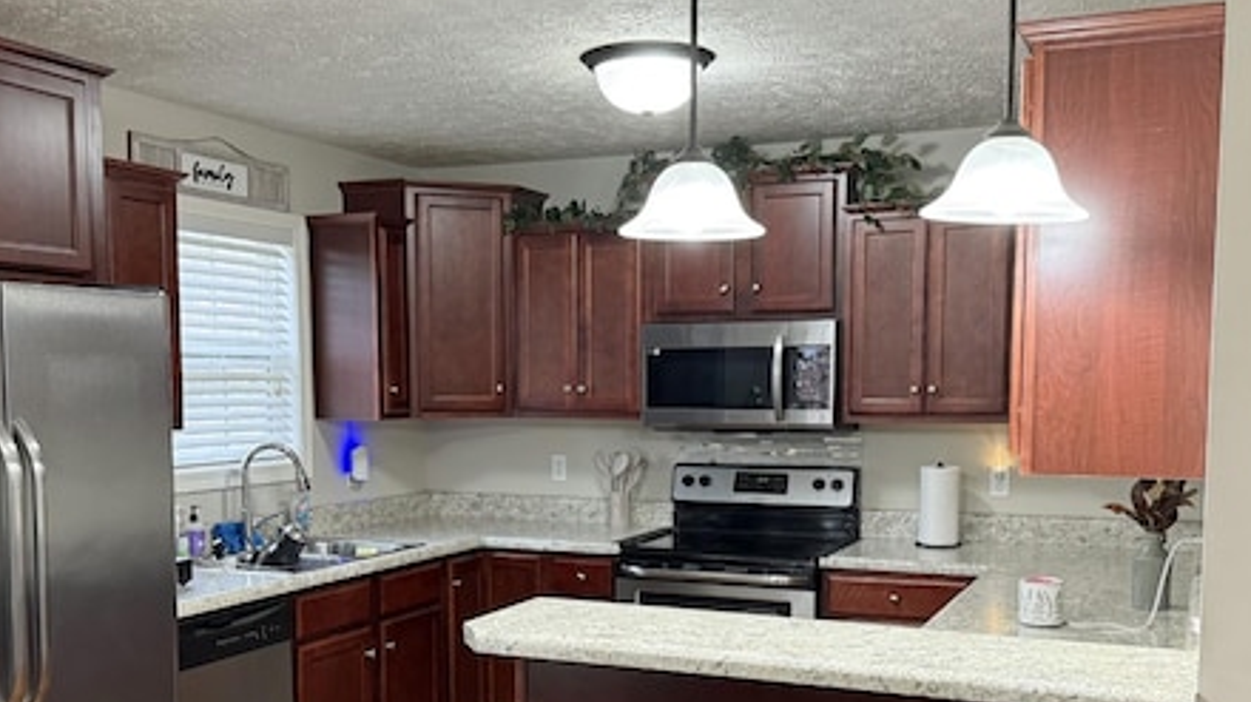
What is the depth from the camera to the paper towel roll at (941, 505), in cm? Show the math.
Edges: (939, 462), (938, 549)
Actual size parallel to the image plane ≈ 31.7 cm
Size in pixels = √((939 - 938)² + (549 - 462)²) = 87 px
Focal length ≈ 1160 px
Depth = focal length · actual size / size in pixels = 1160 · 31.7 / 87 = 422.7 cm
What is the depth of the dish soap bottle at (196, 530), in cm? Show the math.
Edges: (191, 505), (200, 560)
Actual size parallel to the image plane ≈ 18.6 cm
Size in pixels = √((200 - 191)² + (560 - 505)²) = 56 px
Depth = focal length · actual size / size in pixels = 1160 · 18.6 / 56 = 385.3 cm
